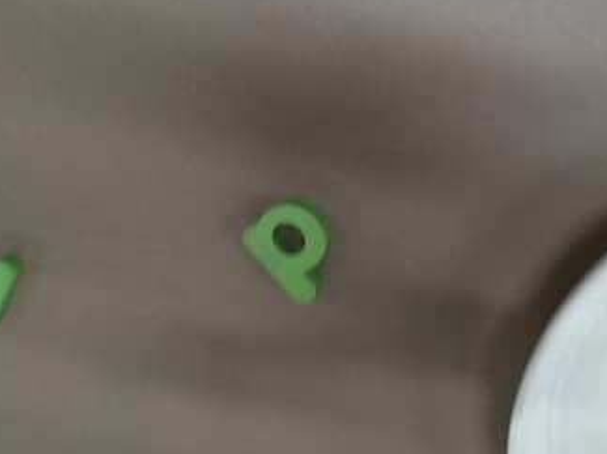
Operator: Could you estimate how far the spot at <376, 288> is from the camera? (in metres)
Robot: ~0.249 m
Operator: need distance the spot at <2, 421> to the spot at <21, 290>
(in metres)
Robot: ~0.058 m
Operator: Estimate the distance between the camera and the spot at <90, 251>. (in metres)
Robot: ~0.260 m
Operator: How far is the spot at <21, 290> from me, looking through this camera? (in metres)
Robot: ~0.269 m
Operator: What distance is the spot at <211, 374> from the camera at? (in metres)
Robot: ~0.269 m
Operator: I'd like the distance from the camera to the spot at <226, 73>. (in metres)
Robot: ~0.233 m
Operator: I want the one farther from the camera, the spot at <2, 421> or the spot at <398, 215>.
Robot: The spot at <2, 421>
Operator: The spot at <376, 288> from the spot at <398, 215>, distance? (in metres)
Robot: ~0.028 m
